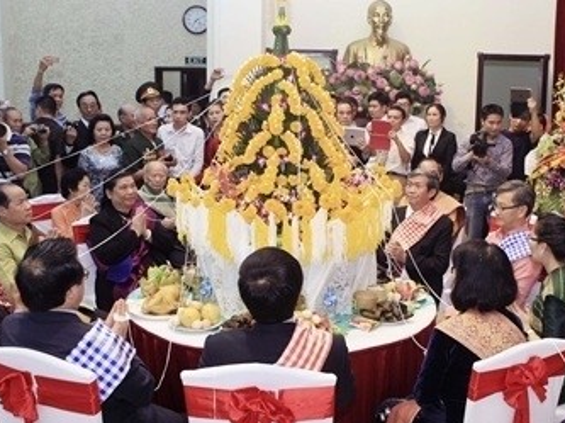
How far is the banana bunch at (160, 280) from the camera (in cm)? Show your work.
Edges: (139, 287), (179, 271)
Physical size: about 16.3 cm
Size in the image = sqrt((179 - 139)^2 + (287 - 271)^2) = 43 px
Focal length: about 830 px
Depth = focal length * physical size / size in the image = 830 * 16.3 / 43 = 314.6 cm
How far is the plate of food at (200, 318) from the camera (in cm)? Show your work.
Edges: (173, 318), (222, 320)
Physical size: about 16.8 cm
Size in the image = sqrt((222 - 173)^2 + (320 - 318)^2) = 49 px
Depth = focal length * physical size / size in the image = 830 * 16.8 / 49 = 284.6 cm
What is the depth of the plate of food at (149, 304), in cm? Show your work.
Edges: (128, 310), (180, 299)
Physical size: about 18.8 cm
Size in the image = sqrt((180 - 128)^2 + (310 - 299)^2) = 53 px
Depth = focal length * physical size / size in the image = 830 * 18.8 / 53 = 294.4 cm
